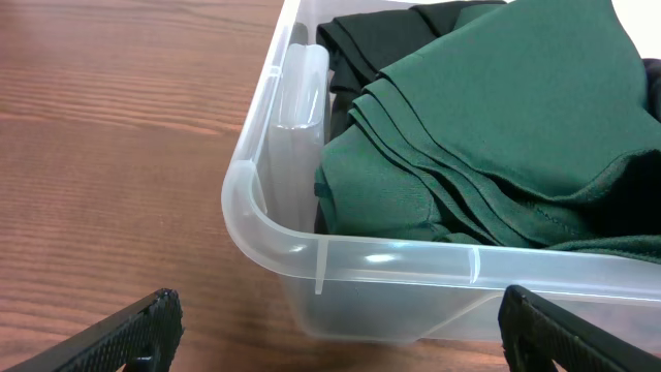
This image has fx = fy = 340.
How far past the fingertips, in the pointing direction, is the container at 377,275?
Approx. 0.6 cm
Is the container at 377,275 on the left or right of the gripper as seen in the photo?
Right
